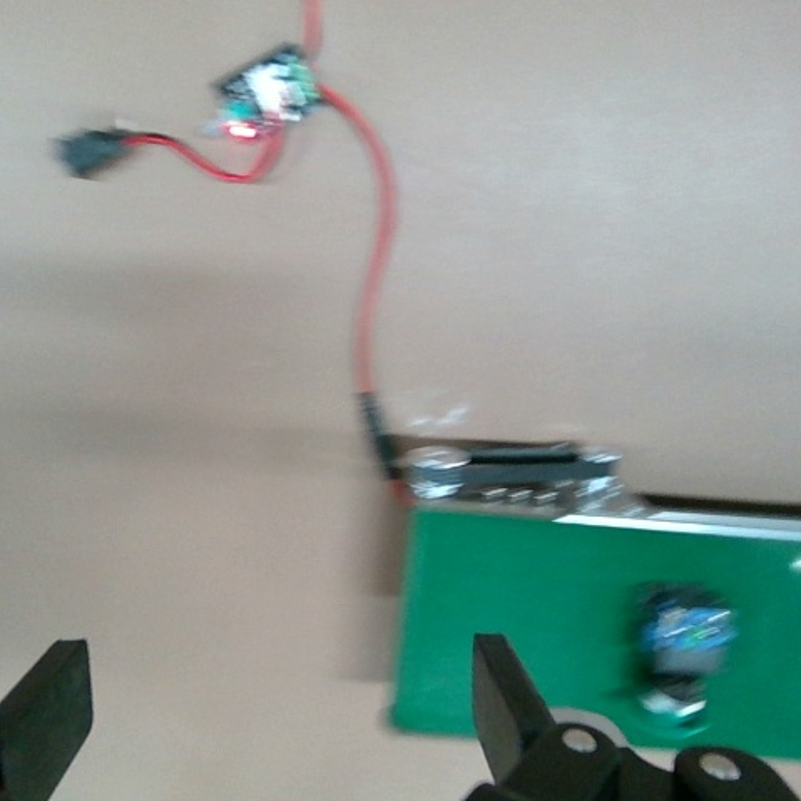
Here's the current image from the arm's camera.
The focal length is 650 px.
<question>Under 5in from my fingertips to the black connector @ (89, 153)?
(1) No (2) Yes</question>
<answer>(1)</answer>
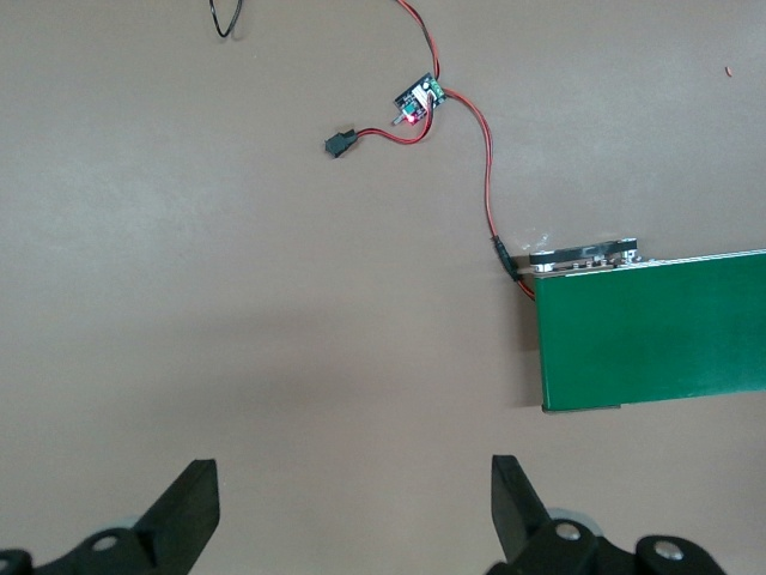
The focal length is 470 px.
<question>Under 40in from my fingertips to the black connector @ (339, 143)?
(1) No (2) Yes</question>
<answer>(2)</answer>
